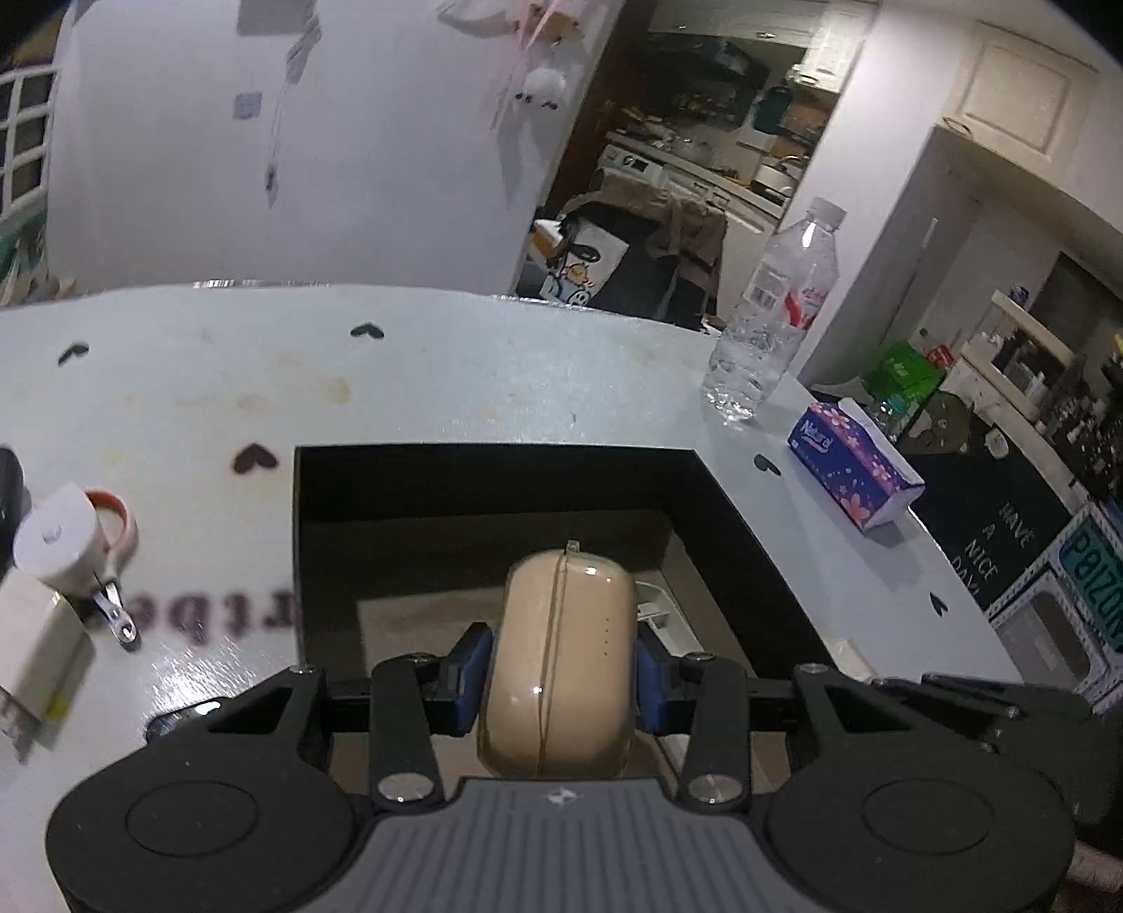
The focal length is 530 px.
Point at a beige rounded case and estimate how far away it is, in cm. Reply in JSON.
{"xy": [559, 714], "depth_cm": 11.0}
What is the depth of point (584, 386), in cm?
42.2
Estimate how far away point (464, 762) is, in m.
0.184
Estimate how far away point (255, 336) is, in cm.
33.5
